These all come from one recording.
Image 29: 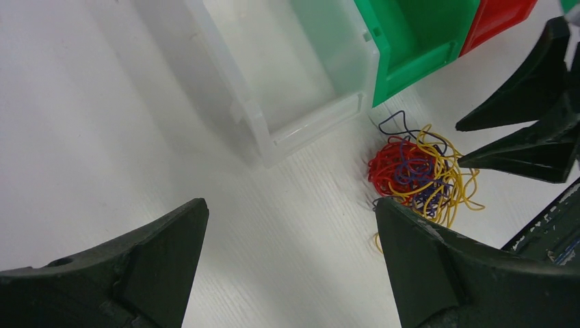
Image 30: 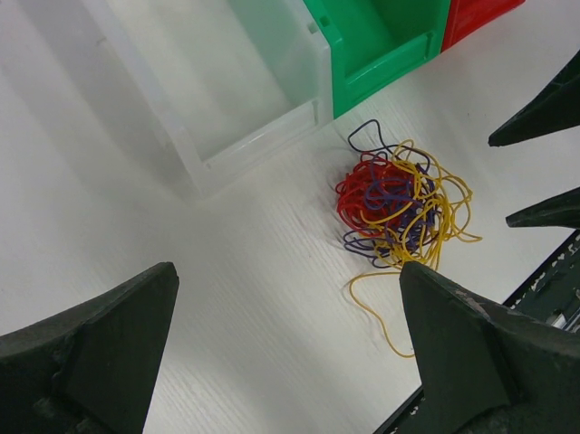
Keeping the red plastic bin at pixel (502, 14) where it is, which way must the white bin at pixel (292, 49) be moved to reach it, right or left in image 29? right
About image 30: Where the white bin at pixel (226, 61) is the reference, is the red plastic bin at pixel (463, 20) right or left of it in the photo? right
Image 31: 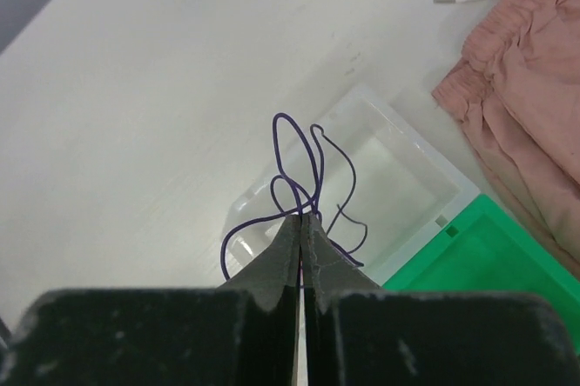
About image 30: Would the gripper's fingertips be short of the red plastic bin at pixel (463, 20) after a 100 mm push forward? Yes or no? yes
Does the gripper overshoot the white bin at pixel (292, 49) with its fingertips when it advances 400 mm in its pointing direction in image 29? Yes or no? yes
